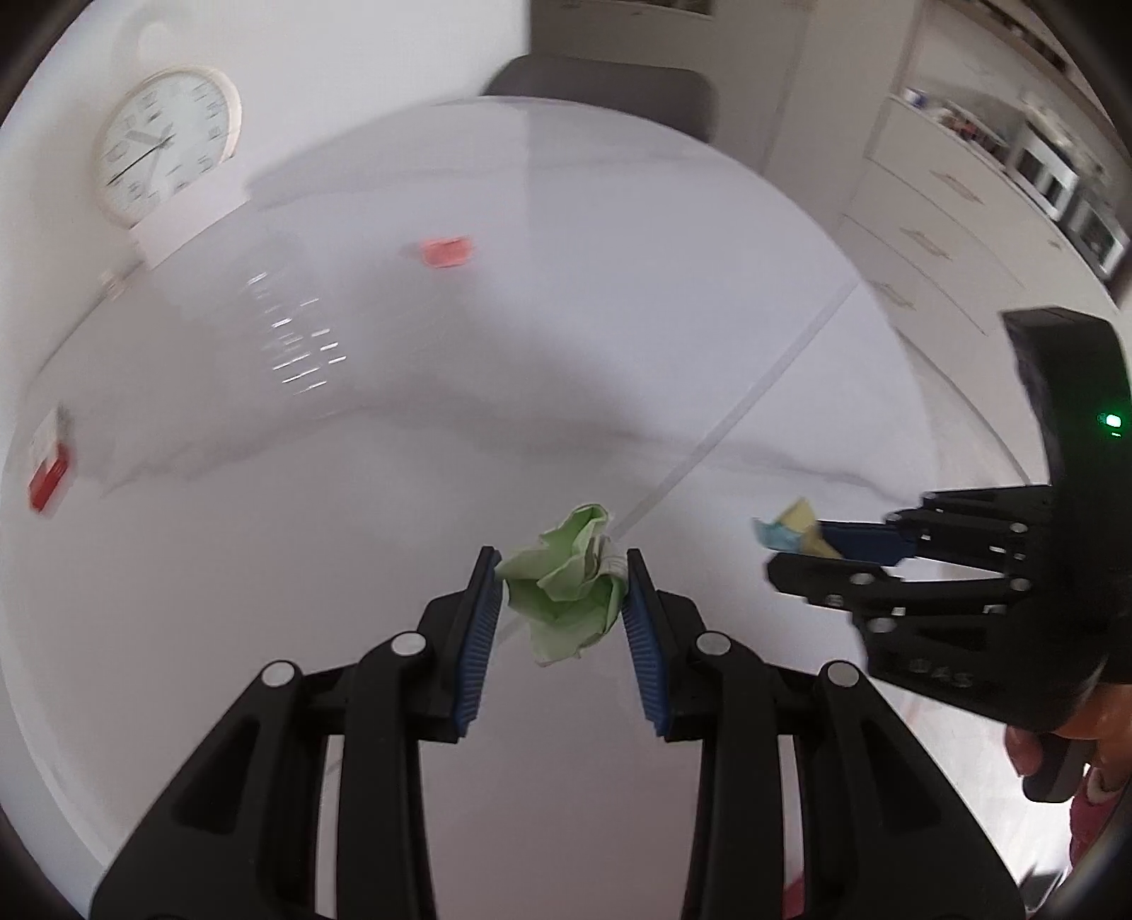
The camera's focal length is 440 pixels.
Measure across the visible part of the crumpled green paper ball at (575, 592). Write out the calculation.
Actual span ≈ 3.6 cm
Edges: (545, 532), (599, 640)
Apparent span = √((599 − 545)² + (640 − 532)²) = 121 px
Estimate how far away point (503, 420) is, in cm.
27.9
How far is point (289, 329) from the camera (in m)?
0.316
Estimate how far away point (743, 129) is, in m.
1.348
